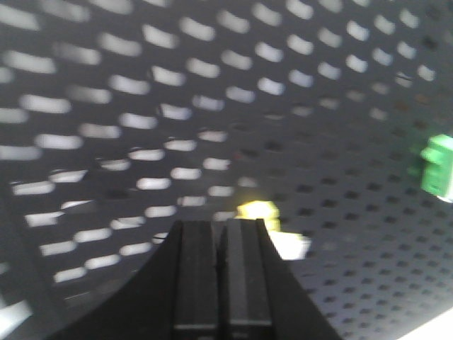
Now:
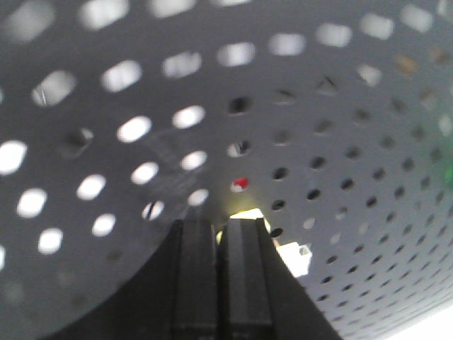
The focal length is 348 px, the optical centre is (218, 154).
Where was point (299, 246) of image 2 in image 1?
[300, 236]
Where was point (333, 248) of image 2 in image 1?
[329, 236]
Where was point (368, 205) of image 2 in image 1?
[347, 195]
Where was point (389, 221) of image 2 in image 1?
[372, 208]
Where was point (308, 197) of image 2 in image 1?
[295, 192]
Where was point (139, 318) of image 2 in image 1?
on the gripper
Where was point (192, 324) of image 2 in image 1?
on the gripper
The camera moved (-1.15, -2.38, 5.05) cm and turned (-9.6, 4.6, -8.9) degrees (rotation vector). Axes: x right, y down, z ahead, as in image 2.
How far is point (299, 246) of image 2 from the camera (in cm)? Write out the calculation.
Match in image 1: (300, 236)
Lens distortion: small
With the camera's turn undone = (300, 236) rotated by (9.6, -4.6, 8.9) degrees = (261, 185)
Parallax in y = 185 - 246 = -61 px
Pixels from centre = 185 - 154 = 31 px
Depth = (focal length * move down - pixels from centre * move ahead) / parallax = (348 * (-2.38) - 31 * 5.05) / (-61) = (-828.24 - 156.55) / (-61) = -984.79 / (-61) = 16.1 cm
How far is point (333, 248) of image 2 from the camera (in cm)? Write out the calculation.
Match in image 1: (329, 236)
Lens distortion: small
With the camera's turn undone = (329, 236) rotated by (9.6, -4.6, 8.9) degrees = (288, 189)
Parallax in y = 189 - 248 = -59 px
Pixels from centre = 189 - 154 = 35 px
Depth = (focal length * move down - pixels from centre * move ahead) / parallax = (348 * (-2.38) - 35 * 5.05) / (-59) = (-828.24 - 176.75) / (-59) = -1004.99 / (-59) = 17.0 cm
